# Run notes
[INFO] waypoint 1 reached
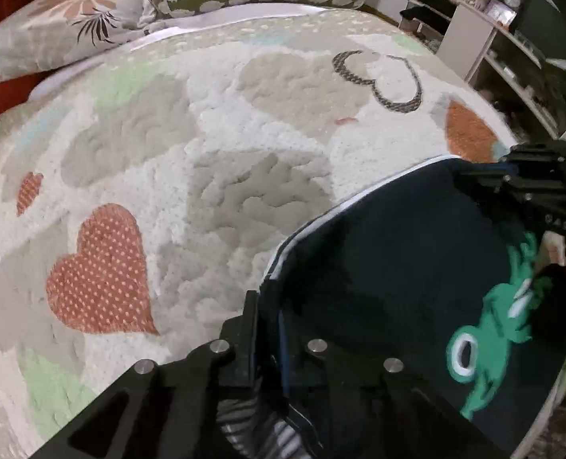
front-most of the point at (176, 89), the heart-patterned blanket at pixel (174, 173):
The heart-patterned blanket at pixel (174, 173).
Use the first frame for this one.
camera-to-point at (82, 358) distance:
9.6 cm.
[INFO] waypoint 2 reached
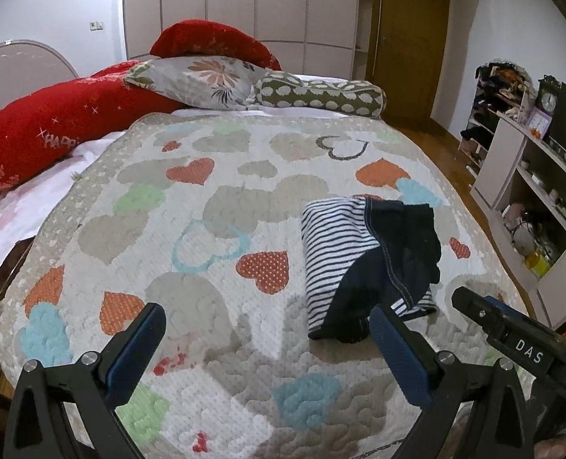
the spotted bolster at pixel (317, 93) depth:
67.0 cm.
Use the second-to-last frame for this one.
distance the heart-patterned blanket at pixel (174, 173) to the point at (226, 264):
7.1 cm.
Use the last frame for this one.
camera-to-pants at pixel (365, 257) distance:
22.5 cm.
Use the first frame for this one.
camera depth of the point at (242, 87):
18.5 cm.
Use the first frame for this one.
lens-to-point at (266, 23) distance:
25.7 cm.
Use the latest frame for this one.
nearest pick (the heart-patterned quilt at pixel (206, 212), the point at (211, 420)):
The point at (211, 420).
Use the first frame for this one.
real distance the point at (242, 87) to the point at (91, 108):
15.2 cm.
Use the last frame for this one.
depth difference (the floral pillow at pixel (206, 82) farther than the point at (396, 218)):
36.4 cm.
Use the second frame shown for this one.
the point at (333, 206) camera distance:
26.7 cm.
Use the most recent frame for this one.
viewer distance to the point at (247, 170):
42.0 cm.
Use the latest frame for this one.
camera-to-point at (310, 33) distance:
156.5 cm.
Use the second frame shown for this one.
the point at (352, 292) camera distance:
20.7 cm.
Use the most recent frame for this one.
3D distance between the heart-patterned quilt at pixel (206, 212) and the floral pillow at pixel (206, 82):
52.7 cm.
